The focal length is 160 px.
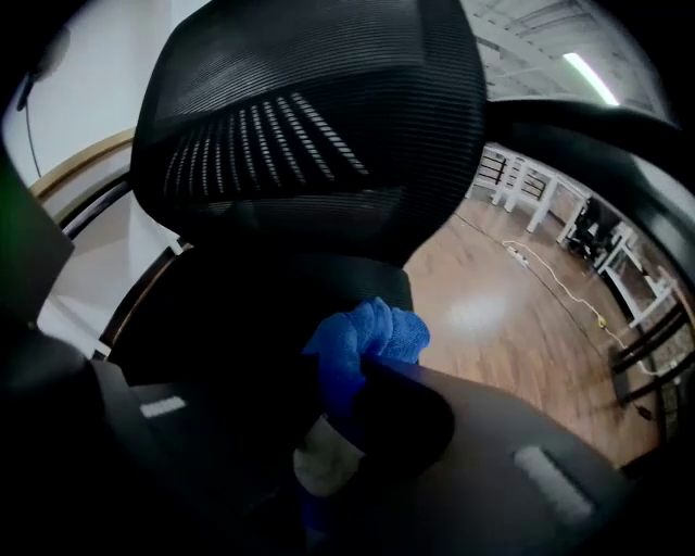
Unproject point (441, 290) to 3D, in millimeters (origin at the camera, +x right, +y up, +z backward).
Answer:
(511, -92, -795)

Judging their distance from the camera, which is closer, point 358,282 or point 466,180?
point 466,180

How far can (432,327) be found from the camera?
66.5cm

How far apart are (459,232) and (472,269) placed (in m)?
0.430

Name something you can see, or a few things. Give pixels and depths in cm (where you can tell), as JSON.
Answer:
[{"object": "bunched blue cloth", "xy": [369, 338], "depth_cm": 10.4}, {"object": "black mesh backrest", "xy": [314, 109]}]

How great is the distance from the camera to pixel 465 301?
0.740 meters

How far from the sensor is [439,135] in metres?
0.085

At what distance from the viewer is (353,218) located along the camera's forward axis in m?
0.173

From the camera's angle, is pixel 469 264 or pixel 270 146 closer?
pixel 270 146

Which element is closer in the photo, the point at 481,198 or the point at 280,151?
the point at 280,151

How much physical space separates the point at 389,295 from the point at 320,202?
0.137 m

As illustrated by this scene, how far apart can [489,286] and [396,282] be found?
98.0 centimetres

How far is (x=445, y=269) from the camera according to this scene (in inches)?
35.16

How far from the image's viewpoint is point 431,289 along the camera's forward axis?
80.3 cm

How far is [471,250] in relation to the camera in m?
1.009

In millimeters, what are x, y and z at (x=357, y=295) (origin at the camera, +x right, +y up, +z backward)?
(16, -28, -202)

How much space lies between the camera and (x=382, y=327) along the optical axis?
11.0 cm

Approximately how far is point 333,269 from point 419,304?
0.660 m
